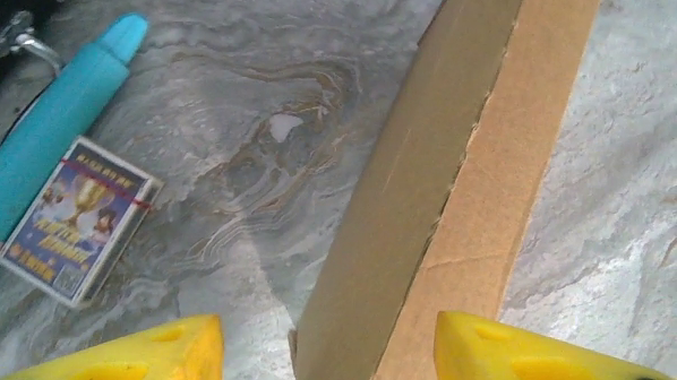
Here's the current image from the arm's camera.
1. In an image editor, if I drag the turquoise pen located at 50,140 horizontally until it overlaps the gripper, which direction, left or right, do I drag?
Right.
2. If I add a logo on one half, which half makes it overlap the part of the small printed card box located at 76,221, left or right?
Left.
